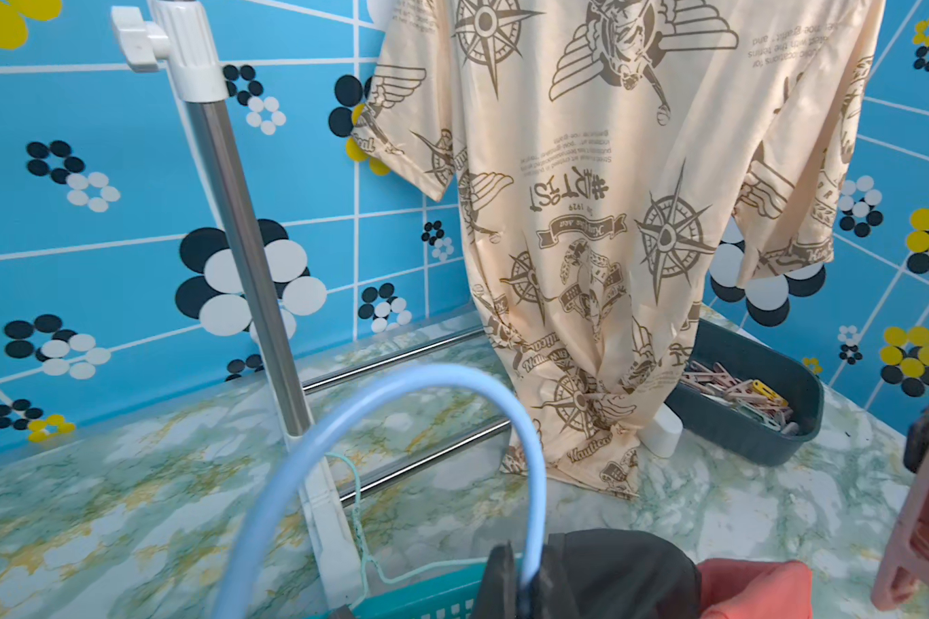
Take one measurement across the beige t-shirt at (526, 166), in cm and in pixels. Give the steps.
Actual size ~ 49.9 cm
Endpoints: (354, 131), (831, 230)
Size in the image = sqrt((831 - 354)**2 + (230 - 131)**2) = 487 px
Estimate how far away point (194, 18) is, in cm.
26.3
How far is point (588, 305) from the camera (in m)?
0.562
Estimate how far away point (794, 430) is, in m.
0.598
